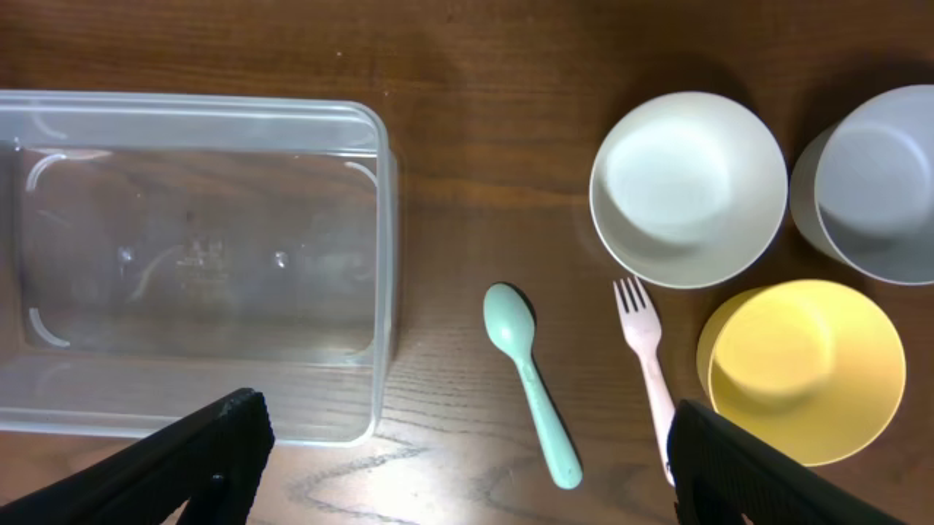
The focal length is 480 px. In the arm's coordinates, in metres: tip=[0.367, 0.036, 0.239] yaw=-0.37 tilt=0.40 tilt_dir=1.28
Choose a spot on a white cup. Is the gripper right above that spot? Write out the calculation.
White cup: at (861, 180)
Going straight down, the gripper lands at: (476, 297)
Error right in the image: about 0.266 m
Error up in the image: about 0.084 m
Image right, in the arm's axes = (cos(yaw), sin(yaw)) = (cos(-0.37), sin(-0.37)) = (0.932, -0.362)
Image up, in the arm's axes = (-sin(yaw), cos(yaw)) = (0.362, 0.932)
Move = error right * image right + error up * image up = 0.266 * (0.932, -0.362) + 0.084 * (0.362, 0.932) = (0.278, -0.018) m
New position = tip + move = (0.367, 0.036) + (0.278, -0.018) = (0.645, 0.018) m
Length of the move = sqrt(0.278^2 + (-0.018)^2) = 0.279 m
Lined up (within 0.02 m)? 0.279 >= 0.02, so no
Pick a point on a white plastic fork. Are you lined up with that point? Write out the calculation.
White plastic fork: at (634, 304)
Going straight down, the gripper lands at: (476, 297)
Error right in the image: about 0.111 m
Error up in the image: about -0.004 m
Image right, in the arm's axes = (cos(yaw), sin(yaw)) = (cos(-0.37), sin(-0.37)) = (0.932, -0.362)
Image up, in the arm's axes = (-sin(yaw), cos(yaw)) = (0.362, 0.932)
Move = error right * image right + error up * image up = 0.111 * (0.932, -0.362) + (-0.004) * (0.362, 0.932) = (0.102, -0.044) m
New position = tip + move = (0.367, 0.036) + (0.102, -0.044) = (0.469, -0.008) m
Length of the move = sqrt(0.102^2 + (-0.044)^2) = 0.111 m
Lined up (within 0.02 m)? 0.111 >= 0.02, so no
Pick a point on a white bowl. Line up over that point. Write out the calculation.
White bowl: at (689, 175)
Going straight down, the gripper lands at: (476, 297)
Error right in the image: about 0.149 m
Error up in the image: about 0.087 m
Image right, in the arm's axes = (cos(yaw), sin(yaw)) = (cos(-0.37), sin(-0.37)) = (0.932, -0.362)
Image up, in the arm's axes = (-sin(yaw), cos(yaw)) = (0.362, 0.932)
Move = error right * image right + error up * image up = 0.149 * (0.932, -0.362) + 0.087 * (0.362, 0.932) = (0.170, 0.027) m
New position = tip + move = (0.367, 0.036) + (0.170, 0.027) = (0.537, 0.063) m
Length of the move = sqrt(0.170^2 + 0.027^2) = 0.172 m
Lined up before the move (within 0.02 m)? 0.172 >= 0.02, so no
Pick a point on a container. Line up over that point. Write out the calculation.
Container: at (199, 206)
Going straight down, the gripper lands at: (476, 297)
Error right in the image: about -0.206 m
Error up in the image: about 0.066 m
Image right, in the arm's axes = (cos(yaw), sin(yaw)) = (cos(-0.37), sin(-0.37)) = (0.932, -0.362)
Image up, in the arm's axes = (-sin(yaw), cos(yaw)) = (0.362, 0.932)
Move = error right * image right + error up * image up = -0.206 * (0.932, -0.362) + 0.066 * (0.362, 0.932) = (-0.168, 0.136) m
New position = tip + move = (0.367, 0.036) + (-0.168, 0.136) = (0.199, 0.172) m
Length of the move = sqrt((-0.168)^2 + 0.136^2) = 0.216 m
Lined up before the move (within 0.02 m)? 0.216 >= 0.02, so no
